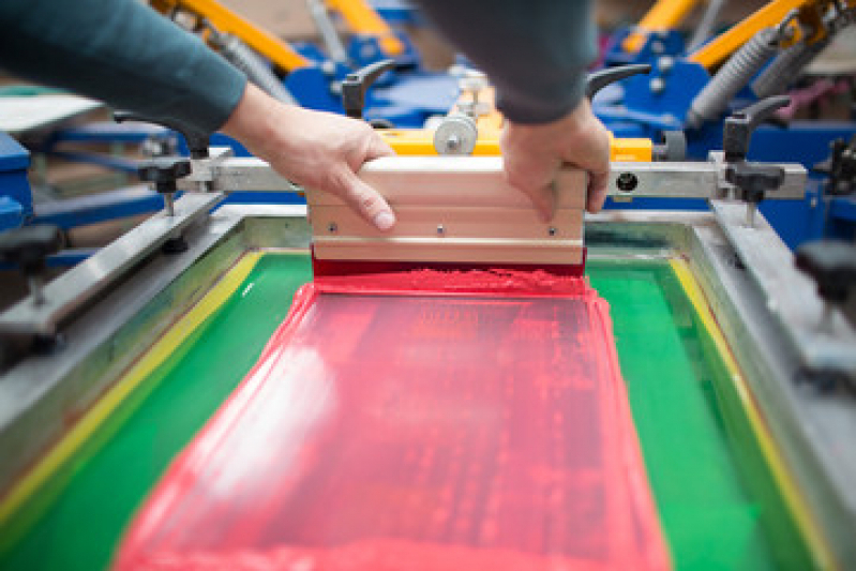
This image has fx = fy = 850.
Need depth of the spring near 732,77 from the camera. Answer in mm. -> 1194 millimetres
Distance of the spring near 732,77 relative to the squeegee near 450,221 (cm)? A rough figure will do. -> 64 centimetres
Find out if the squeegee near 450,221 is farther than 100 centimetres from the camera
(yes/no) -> No
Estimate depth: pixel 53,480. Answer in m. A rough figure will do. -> 0.59 metres
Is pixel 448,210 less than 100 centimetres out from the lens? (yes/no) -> Yes
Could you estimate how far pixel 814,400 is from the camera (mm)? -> 558 millimetres
